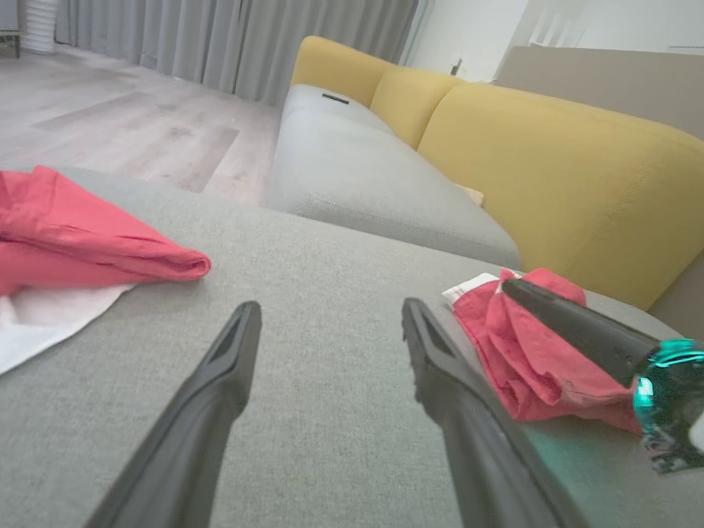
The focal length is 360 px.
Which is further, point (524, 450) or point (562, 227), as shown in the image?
point (562, 227)

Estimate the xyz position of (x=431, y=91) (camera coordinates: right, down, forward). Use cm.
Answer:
(37.9, -82.9, 176.8)

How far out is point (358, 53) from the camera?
2.79m

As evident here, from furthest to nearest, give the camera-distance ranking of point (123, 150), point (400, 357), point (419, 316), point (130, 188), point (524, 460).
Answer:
point (123, 150) > point (130, 188) > point (400, 357) > point (419, 316) > point (524, 460)

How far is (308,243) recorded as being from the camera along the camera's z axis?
0.41 m

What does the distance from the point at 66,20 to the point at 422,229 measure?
4081 millimetres

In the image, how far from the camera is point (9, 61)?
2026 mm

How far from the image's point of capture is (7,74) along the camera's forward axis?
1.81m

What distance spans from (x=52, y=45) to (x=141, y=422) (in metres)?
3.64

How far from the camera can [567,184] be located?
855 mm

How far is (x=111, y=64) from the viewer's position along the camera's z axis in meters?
2.87

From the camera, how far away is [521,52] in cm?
171.4

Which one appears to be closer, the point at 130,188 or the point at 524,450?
the point at 524,450

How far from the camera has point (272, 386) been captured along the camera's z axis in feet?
0.74

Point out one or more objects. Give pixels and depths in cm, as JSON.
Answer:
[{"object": "yellow backrest", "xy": [557, 169], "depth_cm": 89.7}]

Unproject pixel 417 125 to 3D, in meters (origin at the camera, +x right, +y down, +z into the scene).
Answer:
(0.320, -0.681, 1.812)

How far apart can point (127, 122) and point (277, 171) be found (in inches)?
48.32

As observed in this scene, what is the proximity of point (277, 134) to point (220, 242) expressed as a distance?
246.5 centimetres
